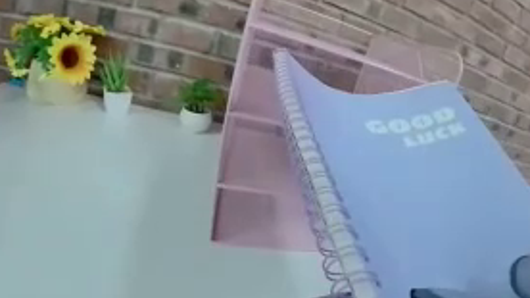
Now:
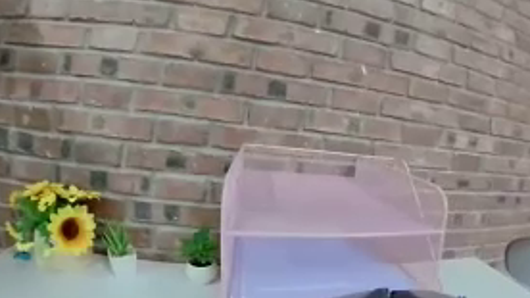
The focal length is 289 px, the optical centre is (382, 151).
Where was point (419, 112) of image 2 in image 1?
[440, 15]
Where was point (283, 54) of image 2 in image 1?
out of view
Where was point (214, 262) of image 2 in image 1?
[210, 113]
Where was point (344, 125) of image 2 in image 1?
[364, 7]
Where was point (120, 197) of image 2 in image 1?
[124, 37]
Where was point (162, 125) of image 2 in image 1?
out of view
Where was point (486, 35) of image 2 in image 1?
out of view
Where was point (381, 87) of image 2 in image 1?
out of view
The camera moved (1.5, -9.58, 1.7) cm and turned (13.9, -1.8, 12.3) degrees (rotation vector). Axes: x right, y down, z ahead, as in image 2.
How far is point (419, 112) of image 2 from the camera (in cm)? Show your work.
Same point in image 1: (440, 15)
Lens distortion: too large to triangulate
Depth by eye ~ 73.5 cm
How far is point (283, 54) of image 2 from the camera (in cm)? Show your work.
Same point in image 1: out of view, so can't triangulate
Depth by eye ~ 58.5 cm
